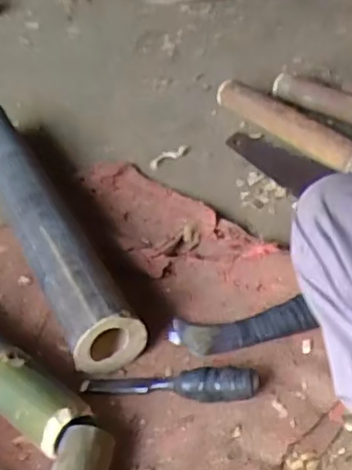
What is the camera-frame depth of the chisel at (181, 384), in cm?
66.8
